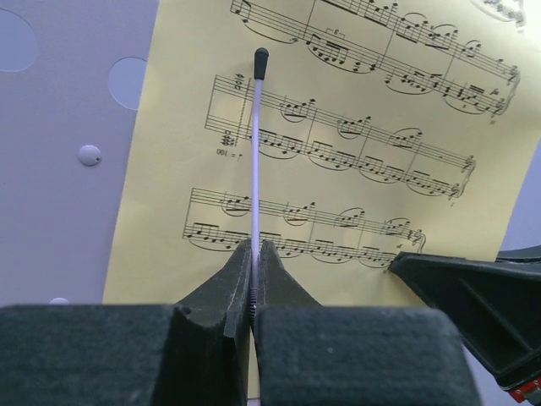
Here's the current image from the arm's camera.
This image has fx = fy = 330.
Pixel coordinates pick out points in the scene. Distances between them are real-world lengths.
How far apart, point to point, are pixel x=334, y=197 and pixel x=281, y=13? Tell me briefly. Somewhere around 9.3 centimeters.
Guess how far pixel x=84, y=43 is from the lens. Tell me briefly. 12.5 centimeters from the camera.
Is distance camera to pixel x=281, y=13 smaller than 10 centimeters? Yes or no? no
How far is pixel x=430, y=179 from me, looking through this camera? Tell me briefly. Maybe 19.3 centimeters.
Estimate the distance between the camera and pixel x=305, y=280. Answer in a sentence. The camera is 18.7 centimeters from pixel x=305, y=280.
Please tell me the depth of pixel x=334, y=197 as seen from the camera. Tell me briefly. Looks like 18.1 centimeters.
